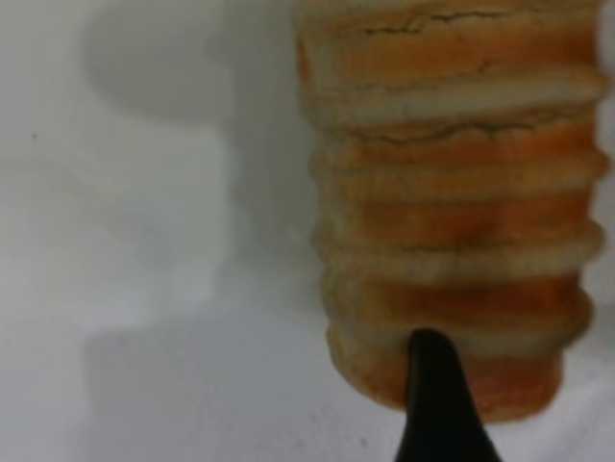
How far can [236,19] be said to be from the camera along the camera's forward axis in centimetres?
15.8

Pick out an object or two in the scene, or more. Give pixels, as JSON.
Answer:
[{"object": "bread", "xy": [452, 221]}]

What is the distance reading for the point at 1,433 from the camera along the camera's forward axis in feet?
0.577

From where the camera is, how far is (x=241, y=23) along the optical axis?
0.520 feet
